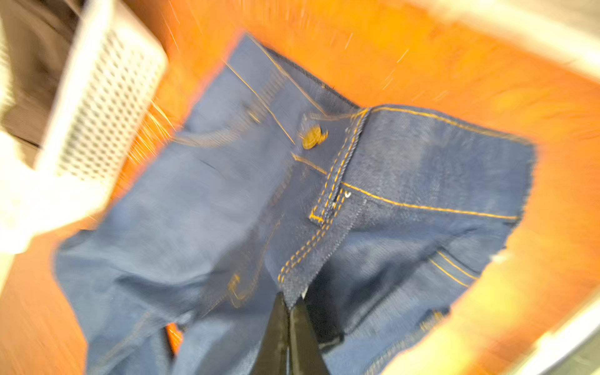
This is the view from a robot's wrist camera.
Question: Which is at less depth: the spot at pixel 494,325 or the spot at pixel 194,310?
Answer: the spot at pixel 494,325

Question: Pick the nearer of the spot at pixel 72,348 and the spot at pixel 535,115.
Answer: the spot at pixel 535,115

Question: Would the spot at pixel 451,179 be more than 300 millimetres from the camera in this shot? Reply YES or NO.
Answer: NO

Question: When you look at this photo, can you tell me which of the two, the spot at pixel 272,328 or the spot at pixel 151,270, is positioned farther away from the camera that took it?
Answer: the spot at pixel 151,270

